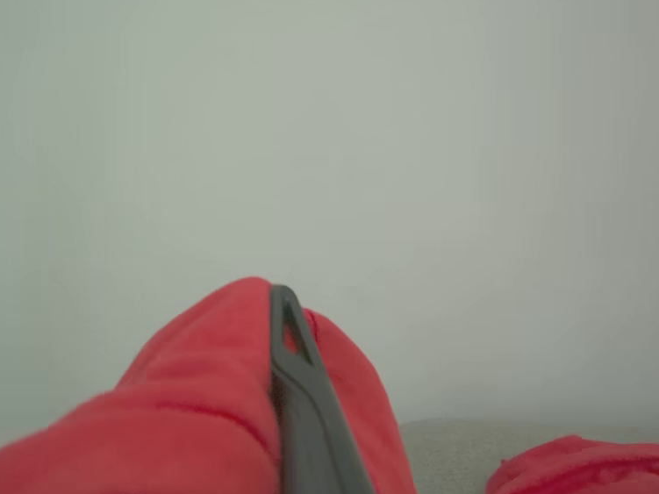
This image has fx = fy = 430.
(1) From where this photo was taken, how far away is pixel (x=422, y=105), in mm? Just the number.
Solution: 517
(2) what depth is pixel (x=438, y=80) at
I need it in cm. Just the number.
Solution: 51
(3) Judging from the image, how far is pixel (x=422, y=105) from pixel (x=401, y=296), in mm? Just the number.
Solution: 242
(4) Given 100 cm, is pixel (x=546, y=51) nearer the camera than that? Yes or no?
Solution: Yes.
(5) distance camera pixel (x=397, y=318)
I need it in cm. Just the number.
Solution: 59
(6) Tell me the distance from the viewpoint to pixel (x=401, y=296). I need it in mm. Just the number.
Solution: 583
